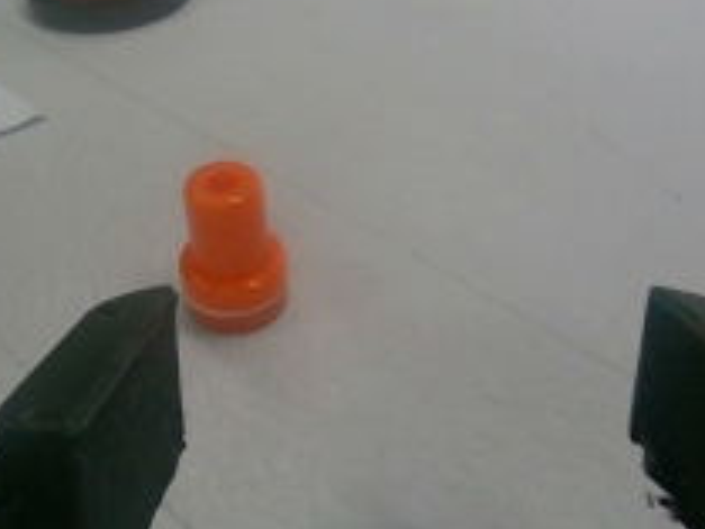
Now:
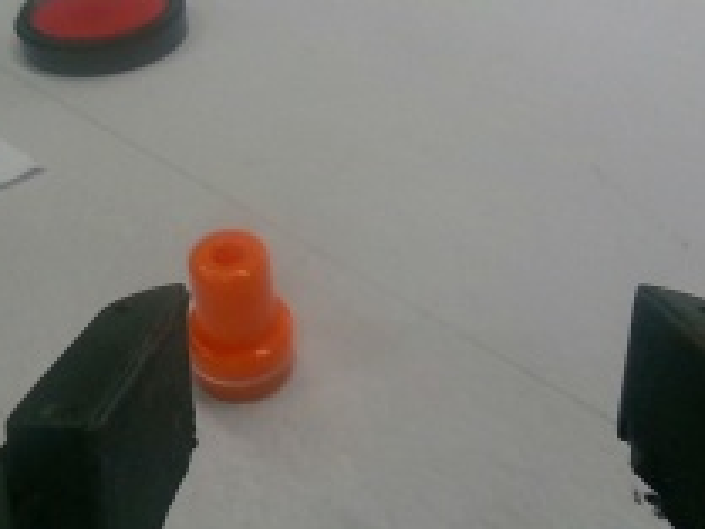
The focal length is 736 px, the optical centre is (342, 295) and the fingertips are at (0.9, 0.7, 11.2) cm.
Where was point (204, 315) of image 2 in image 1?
[197, 244]
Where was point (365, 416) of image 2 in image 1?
[357, 350]
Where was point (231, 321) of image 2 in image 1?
[224, 250]
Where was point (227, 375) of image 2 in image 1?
[219, 305]
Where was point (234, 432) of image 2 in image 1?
[225, 362]
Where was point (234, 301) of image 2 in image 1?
[228, 230]
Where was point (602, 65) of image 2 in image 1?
[607, 32]
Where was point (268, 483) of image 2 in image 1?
[260, 412]
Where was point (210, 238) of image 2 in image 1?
[206, 167]
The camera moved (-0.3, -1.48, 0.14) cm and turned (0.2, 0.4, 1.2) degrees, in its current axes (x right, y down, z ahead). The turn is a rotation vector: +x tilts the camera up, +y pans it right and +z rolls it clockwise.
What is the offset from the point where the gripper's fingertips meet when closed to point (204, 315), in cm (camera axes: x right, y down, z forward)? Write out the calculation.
In image 1: (197, 244)
Lens distortion: small
With the camera's turn undone = (197, 244) rotated by (-0.2, -0.4, -1.2) degrees = (191, 250)
Disparity in y = 250 - 315 = -65 px
Pixels from centre = 250 - 295 = -45 px
Depth = (focal length * move down - pixels from centre * move ahead) / disparity = (736 * (-1.48) - (-45) * 0.14) / (-65) = (-1089.28 - (-6.3)) / (-65) = -1082.98 / (-65) = 16.7 cm
Right of the camera = (x - centre x) * depth / focal length = (204 - 342) * 16.7 / 736 = -3.1 cm
Down from the camera = (y - centre y) * depth / focal length = (315 - 295) * 16.7 / 736 = 0.5 cm
From the fingertips = (right, down, depth) - fingertips = (-3.1, 0.5, 16.7) - (0.9, 0.7, 11.2) = (-4.0, -0.2, 5.5) cm
Between the fingers? no
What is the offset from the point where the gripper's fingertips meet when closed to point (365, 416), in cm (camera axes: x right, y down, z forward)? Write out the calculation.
In image 1: (357, 350)
Lens distortion: small
With the camera's turn undone = (357, 350) rotated by (-0.2, -0.4, -1.2) degrees = (353, 352)
Disparity in y = 352 - 416 = -64 px
Pixels from centre = 352 - 295 = 57 px
Depth = (focal length * move down - pixels from centre * move ahead) / disparity = (736 * (-1.48) - 57 * 0.14) / (-64) = (-1089.28 - 7.98) / (-64) = -1097.26 / (-64) = 17.1 cm
Right of the camera = (x - centre x) * depth / focal length = (365 - 342) * 17.1 / 736 = 0.5 cm
Down from the camera = (y - centre y) * depth / focal length = (416 - 295) * 17.1 / 736 = 2.8 cm
From the fingertips = (right, down, depth) - fingertips = (0.5, 2.8, 17.1) - (0.9, 0.7, 11.2) = (-0.4, 2.1, 5.9) cm
Between the fingers? no
